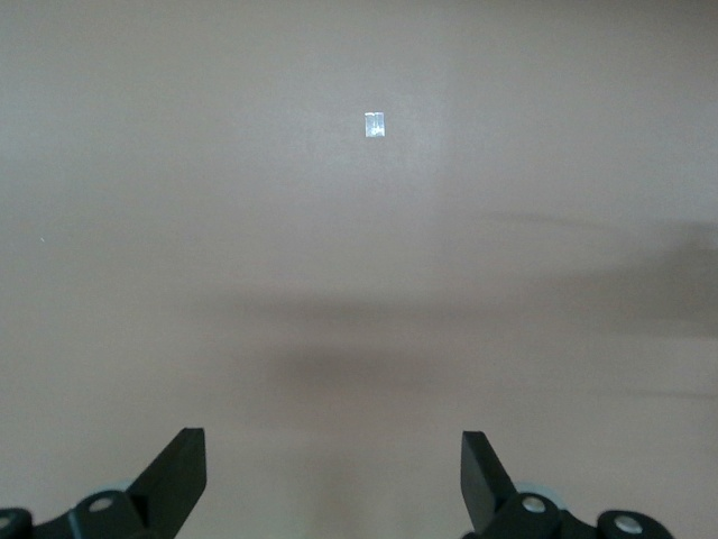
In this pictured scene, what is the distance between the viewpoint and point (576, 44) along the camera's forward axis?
0.540m

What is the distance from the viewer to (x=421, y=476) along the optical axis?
64.8 centimetres

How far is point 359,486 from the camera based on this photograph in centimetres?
65.2

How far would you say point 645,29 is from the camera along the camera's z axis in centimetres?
53.6

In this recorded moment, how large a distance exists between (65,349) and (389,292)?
0.471 meters

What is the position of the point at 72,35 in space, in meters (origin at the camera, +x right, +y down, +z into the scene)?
(-0.366, -0.301, 0.544)

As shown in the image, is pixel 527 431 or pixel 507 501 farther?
pixel 527 431

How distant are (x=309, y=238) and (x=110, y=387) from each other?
36.6 cm

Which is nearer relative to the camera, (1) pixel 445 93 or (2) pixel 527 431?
(1) pixel 445 93

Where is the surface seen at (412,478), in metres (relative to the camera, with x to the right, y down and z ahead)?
(0.075, 0.306, 0.649)

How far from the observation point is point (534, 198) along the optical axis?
1.884ft

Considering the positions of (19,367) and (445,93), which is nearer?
(445,93)

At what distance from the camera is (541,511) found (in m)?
0.101

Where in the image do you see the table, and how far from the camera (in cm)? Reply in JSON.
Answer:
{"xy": [333, 449], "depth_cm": 64.2}

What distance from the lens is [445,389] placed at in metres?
0.623

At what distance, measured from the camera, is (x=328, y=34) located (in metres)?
0.540

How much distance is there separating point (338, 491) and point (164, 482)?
0.601 metres

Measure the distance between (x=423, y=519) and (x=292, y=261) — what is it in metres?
0.441
